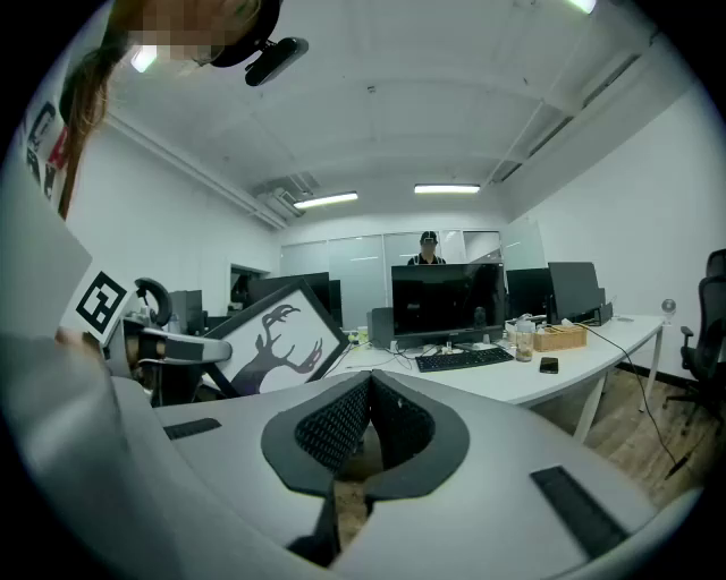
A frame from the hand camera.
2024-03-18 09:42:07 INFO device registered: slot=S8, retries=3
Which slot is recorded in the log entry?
The recorded slot is S8.
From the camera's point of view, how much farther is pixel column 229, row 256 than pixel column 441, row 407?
8.6 feet
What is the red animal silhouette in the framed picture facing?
The silhouette is dark, not red.
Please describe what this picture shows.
A wide-angle view over a gripper shows an office with white desks, monitors, a keyboard, a framed picture of an antlered animal, and a person wearing a cap in the background.
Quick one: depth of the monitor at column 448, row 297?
2.6 feet
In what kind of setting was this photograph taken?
An office with white walls.
